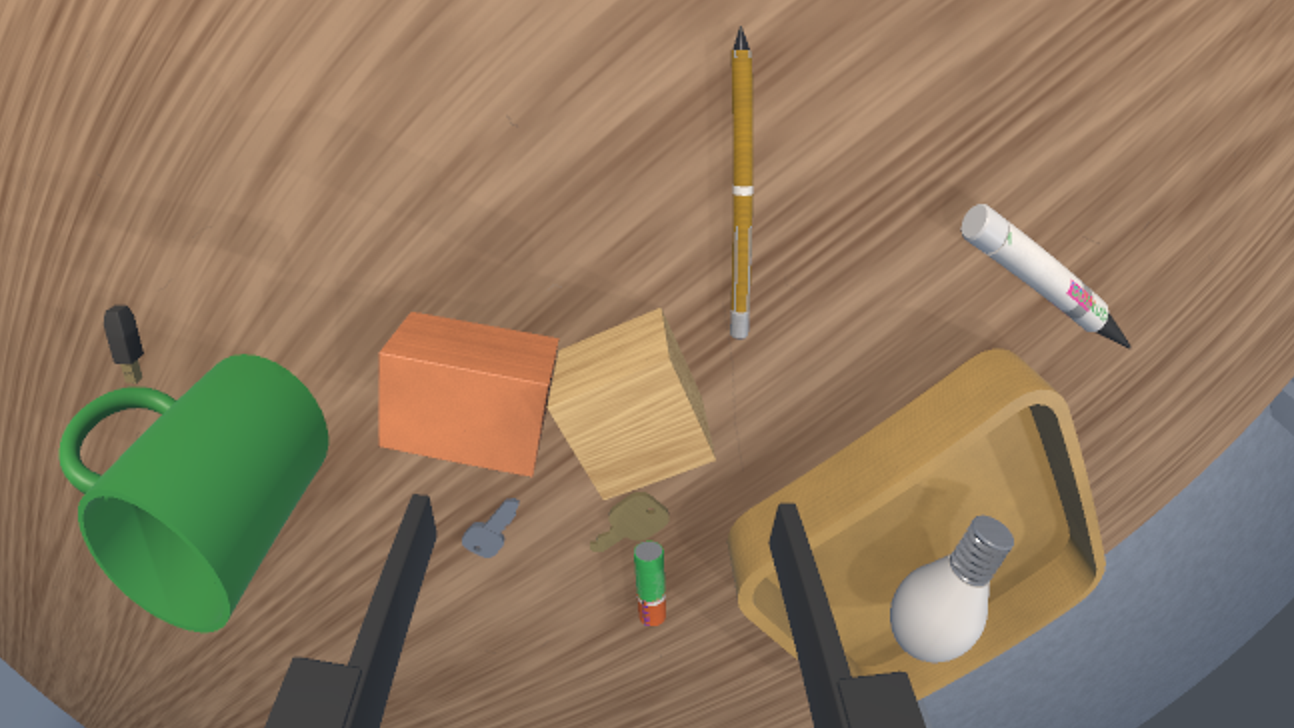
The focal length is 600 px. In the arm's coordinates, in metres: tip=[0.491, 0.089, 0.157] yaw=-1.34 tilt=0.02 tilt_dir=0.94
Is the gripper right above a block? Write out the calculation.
Block: pixel (631, 407)
Spot straight below the gripper: (607, 405)
Gap right in the picture ≈ 0.008 m
Gap up in the picture ≈ 0.000 m
Picture right, in the arm's axes = (cos(yaw), sin(yaw)) = (cos(-1.34), sin(-1.34)) = (0.229, -0.973)
Picture up, in the arm's axes = (-sin(yaw), cos(yaw)) = (0.973, 0.229)
Move = gap right × picture right + gap up × picture up = 0.008 × (0.229, -0.973) + 0.000 × (0.973, 0.229) = (0.002, -0.008) m
Target = tip + move = (0.491, 0.089) + (0.002, -0.008) = (0.493, 0.081) m
Length of the move = √(0.002² + (-0.008)²) = 0.008 m
Lined up (within 0.02 m)? 0.008 < 0.02, so yes
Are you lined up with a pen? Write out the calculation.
Pen: pixel (741, 185)
Spot straight below the gripper: (607, 405)
Gap right in the picture ≈ 0.044 m
Gap up in the picture ≈ 0.068 m
Picture right, in the arm's axes = (cos(yaw), sin(yaw)) = (cos(-1.34), sin(-1.34)) = (0.229, -0.973)
Picture up, in the arm's axes = (-sin(yaw), cos(yaw)) = (0.973, 0.229)
Move = gap right × picture right + gap up × picture up = 0.044 × (0.229, -0.973) + 0.068 × (0.973, 0.229) = (0.076, -0.027) m
Target = tip + move = (0.491, 0.089) + (0.076, -0.027) = (0.567, 0.062) m
Length of the move = √(0.076² + (-0.027)²) = 0.081 m
Lined up (within 0.02 m)? 0.081 ≥ 0.02, so no
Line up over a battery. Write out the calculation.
Battery: pixel (651, 583)
Spot straight below the gripper: (607, 405)
Gap right in the picture ≈ 0.024 m
Gap up in the picture ≈ -0.117 m
Picture right, in the arm's axes = (cos(yaw), sin(yaw)) = (cos(-1.34), sin(-1.34)) = (0.229, -0.973)
Picture up, in the arm's axes = (-sin(yaw), cos(yaw)) = (0.973, 0.229)
Move = gap right × picture right + gap up × picture up = 0.024 × (0.229, -0.973) + (-0.117) × (0.973, 0.229) = (-0.108, -0.050) m
Target = tip + move = (0.491, 0.089) + (-0.108, -0.050) = (0.383, 0.039) m
Length of the move = √((-0.108)² + (-0.050)²) = 0.119 m
Lined up before moving (within 0.02 m)? 0.119 ≥ 0.02, so no
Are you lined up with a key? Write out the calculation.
Key: pixel (633, 521)
Spot straight below the gripper: (607, 405)
Gap right in the picture ≈ 0.014 m
Gap up in the picture ≈ -0.086 m
Picture right, in the arm's axes = (cos(yaw), sin(yaw)) = (cos(-1.34), sin(-1.34)) = (0.229, -0.973)
Picture up, in the arm's axes = (-sin(yaw), cos(yaw)) = (0.973, 0.229)
Move = gap right × picture right + gap up × picture up = 0.014 × (0.229, -0.973) + (-0.086) × (0.973, 0.229) = (-0.080, -0.033) m
Target = tip + move = (0.491, 0.089) + (-0.080, -0.033) = (0.411, 0.056) m
Length of the move = √((-0.080)² + (-0.033)²) = 0.087 m
Lined up (within 0.02 m)? 0.087 ≥ 0.02, so no
